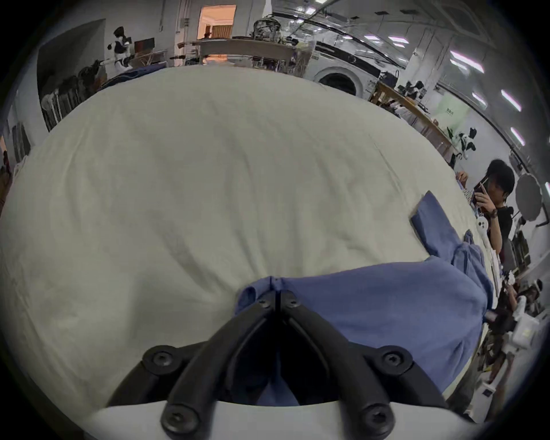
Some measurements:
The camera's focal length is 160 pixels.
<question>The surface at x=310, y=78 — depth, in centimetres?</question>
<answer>91.5</answer>
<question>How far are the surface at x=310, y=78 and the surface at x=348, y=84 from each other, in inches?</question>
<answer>12.8</answer>
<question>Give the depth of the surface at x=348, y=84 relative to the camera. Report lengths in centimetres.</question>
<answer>93.1</answer>
